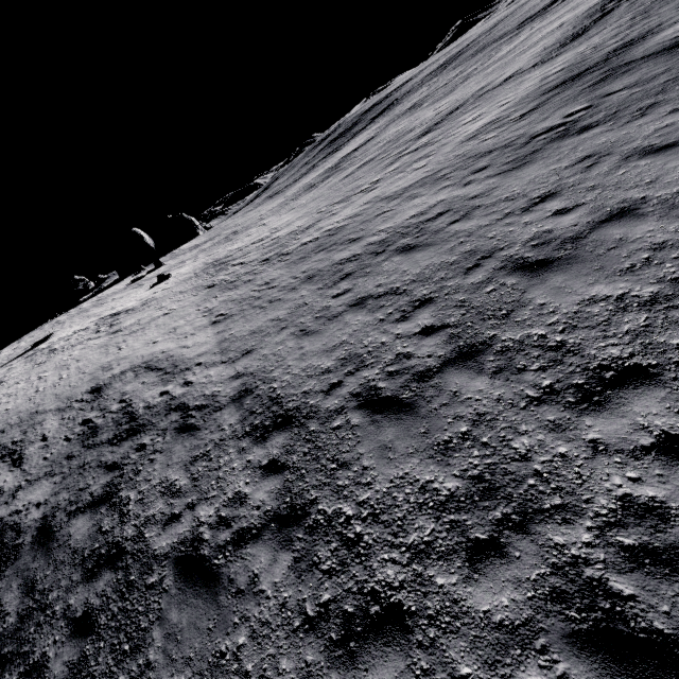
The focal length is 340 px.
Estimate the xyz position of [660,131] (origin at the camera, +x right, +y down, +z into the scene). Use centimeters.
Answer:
(739, -480, 782)

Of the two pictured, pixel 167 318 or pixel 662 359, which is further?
pixel 167 318

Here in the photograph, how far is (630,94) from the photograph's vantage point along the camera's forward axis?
10.0m

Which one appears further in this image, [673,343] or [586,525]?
[673,343]

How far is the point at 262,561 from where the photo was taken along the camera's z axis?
5.12 meters

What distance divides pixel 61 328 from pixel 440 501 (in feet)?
146

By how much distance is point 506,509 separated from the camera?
3.93m

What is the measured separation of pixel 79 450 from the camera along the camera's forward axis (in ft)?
35.8

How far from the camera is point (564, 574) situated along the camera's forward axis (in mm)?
3271

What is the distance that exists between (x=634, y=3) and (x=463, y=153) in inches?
543

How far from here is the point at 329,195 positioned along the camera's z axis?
26.3 metres

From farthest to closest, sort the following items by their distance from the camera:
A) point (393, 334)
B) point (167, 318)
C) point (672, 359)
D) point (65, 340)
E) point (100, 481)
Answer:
point (65, 340)
point (167, 318)
point (100, 481)
point (393, 334)
point (672, 359)

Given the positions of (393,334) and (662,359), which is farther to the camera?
(393,334)

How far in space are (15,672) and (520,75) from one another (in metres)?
30.5

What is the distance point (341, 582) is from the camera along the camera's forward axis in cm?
433

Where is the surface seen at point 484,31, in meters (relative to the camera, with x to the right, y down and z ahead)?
(23.10, -49.16, 54.16)

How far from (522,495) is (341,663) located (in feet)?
9.01

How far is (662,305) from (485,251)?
3788 millimetres

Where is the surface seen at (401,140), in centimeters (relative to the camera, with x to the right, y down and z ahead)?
(507, -1625, 2773)

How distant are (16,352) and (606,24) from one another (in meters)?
52.2

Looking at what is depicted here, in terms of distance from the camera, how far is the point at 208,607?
503 centimetres

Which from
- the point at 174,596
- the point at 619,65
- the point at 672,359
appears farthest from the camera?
the point at 619,65

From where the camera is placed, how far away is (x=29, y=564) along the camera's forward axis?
7867mm
